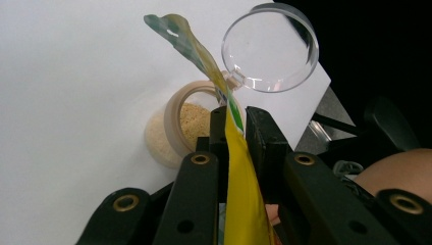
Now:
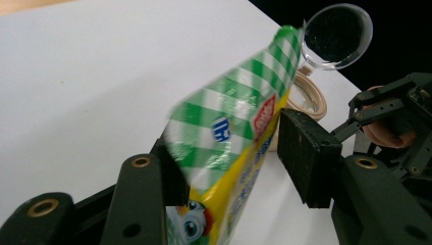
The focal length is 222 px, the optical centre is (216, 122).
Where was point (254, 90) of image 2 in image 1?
moved
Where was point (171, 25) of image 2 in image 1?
out of view
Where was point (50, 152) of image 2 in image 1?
out of view
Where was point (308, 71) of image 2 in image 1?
[233, 85]
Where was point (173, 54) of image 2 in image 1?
[64, 21]
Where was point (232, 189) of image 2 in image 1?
moved
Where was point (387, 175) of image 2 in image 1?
on the gripper
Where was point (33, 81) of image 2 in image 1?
out of view
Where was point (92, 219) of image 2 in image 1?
on the gripper
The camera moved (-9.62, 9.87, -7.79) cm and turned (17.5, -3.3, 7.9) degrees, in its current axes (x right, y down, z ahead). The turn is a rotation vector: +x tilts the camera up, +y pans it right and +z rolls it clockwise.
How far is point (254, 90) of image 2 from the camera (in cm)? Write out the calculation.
Match in image 1: it moved, so can't triangulate
Depth ≈ 8.9 cm
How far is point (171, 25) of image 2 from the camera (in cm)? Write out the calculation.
Match in image 1: out of view, so can't triangulate
Depth ≈ 39.1 cm
